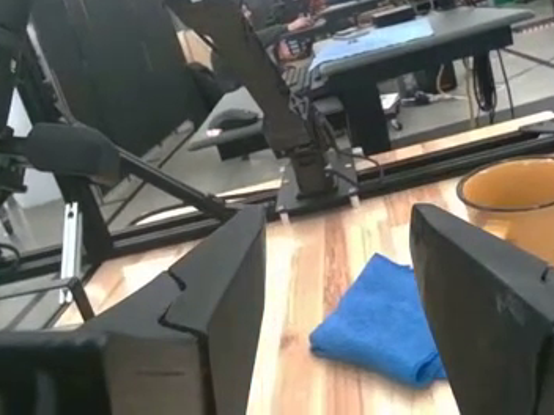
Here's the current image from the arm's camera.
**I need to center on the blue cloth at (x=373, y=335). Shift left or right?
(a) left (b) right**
(b) right

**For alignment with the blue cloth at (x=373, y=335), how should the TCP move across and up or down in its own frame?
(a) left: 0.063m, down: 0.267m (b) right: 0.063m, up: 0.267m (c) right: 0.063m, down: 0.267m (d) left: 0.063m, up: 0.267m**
(c) right: 0.063m, down: 0.267m

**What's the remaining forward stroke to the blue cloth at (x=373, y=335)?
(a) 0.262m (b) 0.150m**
(a) 0.262m

